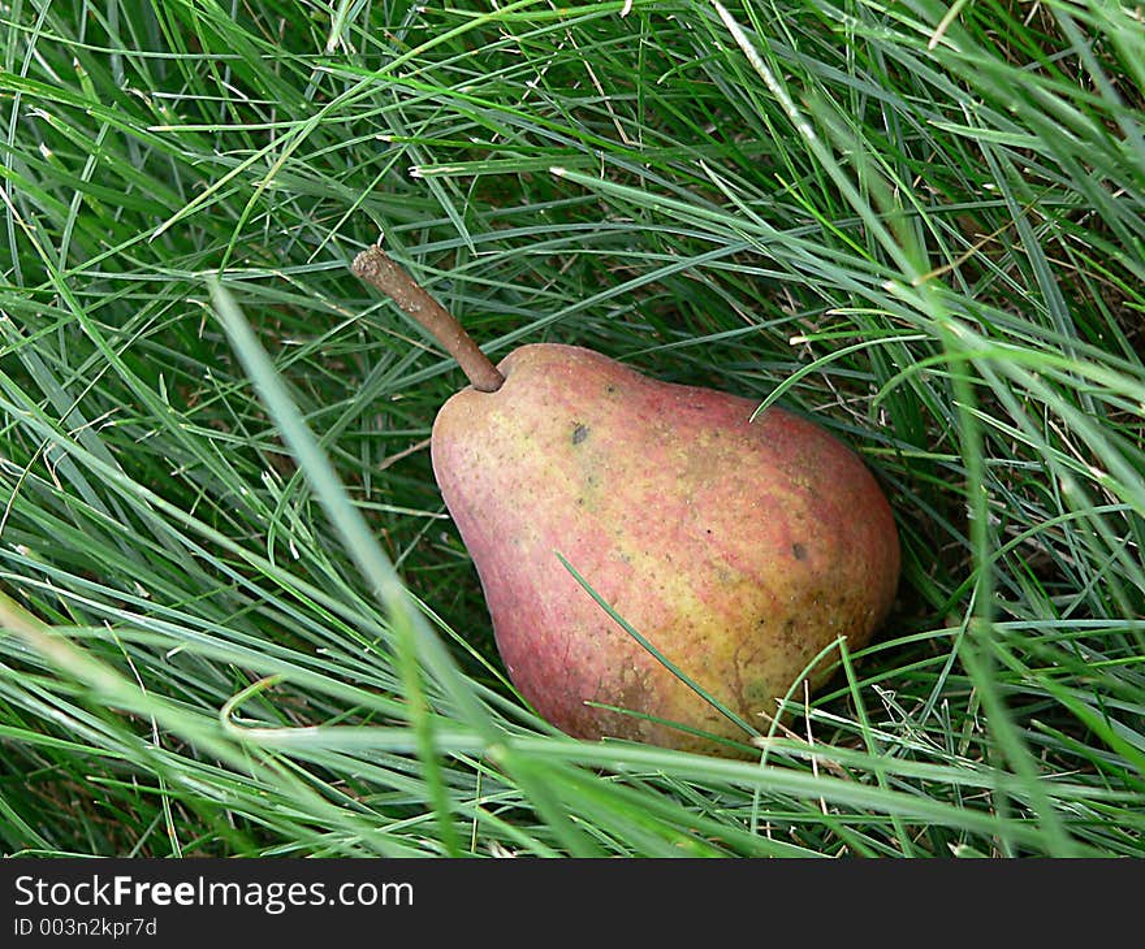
width (the pear at (651, 540)) (millimetres)	62
the pear stem real width (millimetres)	5
real-world larger the pear at (651, 540)/the pear stem	pear
